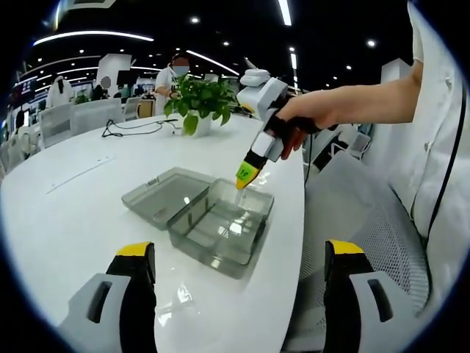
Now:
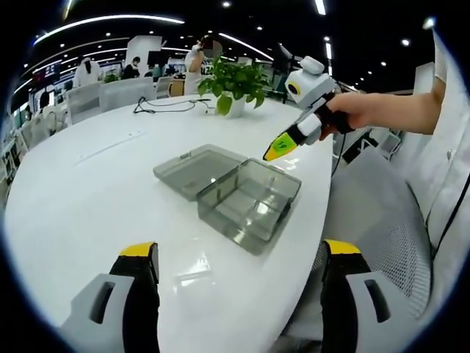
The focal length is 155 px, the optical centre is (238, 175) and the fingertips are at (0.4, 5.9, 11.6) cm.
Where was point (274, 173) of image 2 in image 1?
[245, 190]
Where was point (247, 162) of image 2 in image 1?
[216, 183]
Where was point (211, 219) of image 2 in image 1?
[185, 247]
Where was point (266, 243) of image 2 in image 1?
[245, 266]
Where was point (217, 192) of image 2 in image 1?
[188, 217]
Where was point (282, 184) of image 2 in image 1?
[254, 202]
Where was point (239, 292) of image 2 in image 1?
[226, 318]
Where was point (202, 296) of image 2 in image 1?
[189, 327]
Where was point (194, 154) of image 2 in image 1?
[162, 178]
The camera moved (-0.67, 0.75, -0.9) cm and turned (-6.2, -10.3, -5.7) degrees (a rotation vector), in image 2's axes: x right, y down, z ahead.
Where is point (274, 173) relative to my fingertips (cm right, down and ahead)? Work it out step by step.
Same point in image 1: (245, 190)
Lens distortion: small
Without the rotation = (245, 190) rotated by (6.2, 10.3, 5.7) degrees = (273, 175)
Parallax in y = 175 - 173 = 2 px, too small to triangulate
Estimated depth: about 30.1 cm
Right of the camera: about 7.2 cm
Down from the camera: about -0.5 cm
Offset = (right, down, depth) - fingertips = (7.2, -0.5, 30.1) - (0.4, 5.9, 11.6) = (6.8, -6.4, 18.5) cm
If I closed now, would that point be between the fingertips? no
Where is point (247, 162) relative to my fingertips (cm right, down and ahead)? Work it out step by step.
Same point in image 1: (216, 183)
Lens distortion: small
Without the rotation = (216, 183) rotated by (6.2, 10.3, 5.7) degrees = (244, 165)
Parallax in x = 244 - 247 = -3 px, too small to triangulate
Estimated depth: about 31.0 cm
Right of the camera = (x - centre x) * depth / focal length = (247 - 238) * 31.0 / 155 = 1.8 cm
Down from the camera = (y - centre y) * depth / focal length = (162 - 175) * 31.0 / 155 = -2.6 cm
Offset = (right, down, depth) - fingertips = (1.8, -2.6, 31.0) - (0.4, 5.9, 11.6) = (1.4, -8.5, 19.4) cm
If I closed now, would that point be between the fingertips? no
